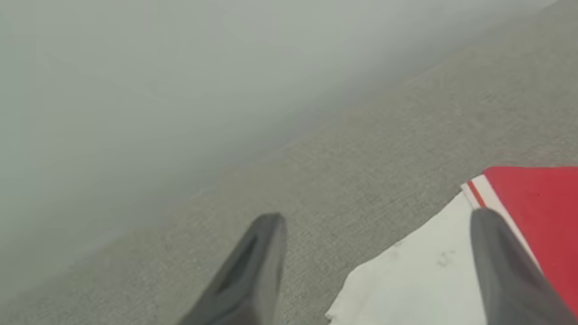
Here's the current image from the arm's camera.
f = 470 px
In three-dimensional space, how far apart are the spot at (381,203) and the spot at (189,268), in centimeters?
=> The distance is about 13.0 centimeters.
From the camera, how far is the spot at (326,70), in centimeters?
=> Somewhere near 53.9 centimeters.
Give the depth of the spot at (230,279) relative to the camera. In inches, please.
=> I'd estimate 3.5 inches.
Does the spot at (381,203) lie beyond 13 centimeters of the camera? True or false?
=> true
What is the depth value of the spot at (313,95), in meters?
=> That's 0.551 meters.
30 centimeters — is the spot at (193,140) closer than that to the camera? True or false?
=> false
